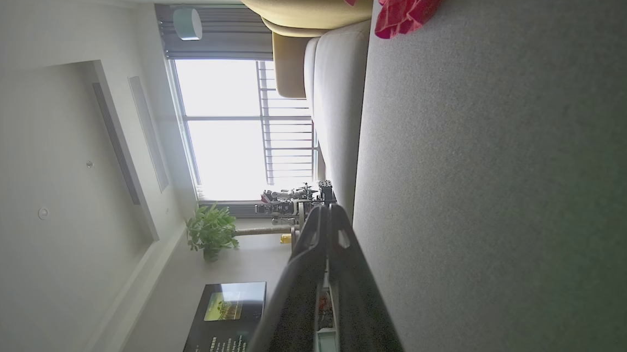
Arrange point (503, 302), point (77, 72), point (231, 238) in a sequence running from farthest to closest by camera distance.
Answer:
point (231, 238) → point (77, 72) → point (503, 302)

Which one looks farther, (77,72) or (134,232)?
(134,232)

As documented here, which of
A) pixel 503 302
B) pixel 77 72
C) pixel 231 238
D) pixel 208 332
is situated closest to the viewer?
pixel 503 302

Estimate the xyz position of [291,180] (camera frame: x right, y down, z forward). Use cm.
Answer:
(-32.1, 6.2, 407.0)

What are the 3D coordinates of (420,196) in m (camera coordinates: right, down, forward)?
(0.096, 0.018, 0.240)

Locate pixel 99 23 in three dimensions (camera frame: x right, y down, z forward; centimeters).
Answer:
(-186.8, -133.2, 230.1)

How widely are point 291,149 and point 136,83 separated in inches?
76.23

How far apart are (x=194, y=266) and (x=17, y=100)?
100.18 inches

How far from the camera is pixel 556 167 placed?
0.398 feet

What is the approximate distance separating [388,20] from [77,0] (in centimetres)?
290.3

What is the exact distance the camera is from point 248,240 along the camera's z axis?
382.5 centimetres

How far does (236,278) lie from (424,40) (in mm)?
3600

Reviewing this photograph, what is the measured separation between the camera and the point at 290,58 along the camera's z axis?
2.363 m

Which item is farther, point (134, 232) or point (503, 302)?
point (134, 232)

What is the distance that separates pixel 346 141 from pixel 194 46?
10.142 ft

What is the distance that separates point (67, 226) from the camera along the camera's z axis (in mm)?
2270

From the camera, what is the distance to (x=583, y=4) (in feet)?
0.335

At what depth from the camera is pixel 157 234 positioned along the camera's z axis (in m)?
3.367

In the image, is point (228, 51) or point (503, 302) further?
point (228, 51)

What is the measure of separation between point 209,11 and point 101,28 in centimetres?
104.6

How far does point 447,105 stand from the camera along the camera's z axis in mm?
194

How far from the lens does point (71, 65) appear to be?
87.78 inches

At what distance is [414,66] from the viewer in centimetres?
23.7
